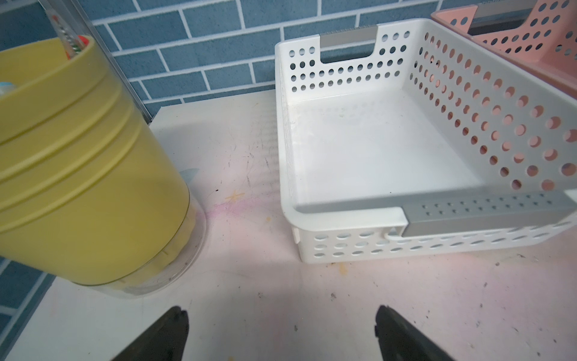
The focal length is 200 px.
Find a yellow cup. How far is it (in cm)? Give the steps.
Location: (95, 201)
Endpoints: (100, 51), (100, 284)
Span in pixels = 284 - 51 = 233 px
Real span ≈ 13.6 cm
Depth = focal length · real span / span in pixels = 200 · 13.6 / 233 = 11.7 cm
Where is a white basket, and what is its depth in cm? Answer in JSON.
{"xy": [397, 128], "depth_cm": 27.2}
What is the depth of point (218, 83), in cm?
40.0
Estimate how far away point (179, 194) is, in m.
0.169
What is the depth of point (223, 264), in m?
0.191
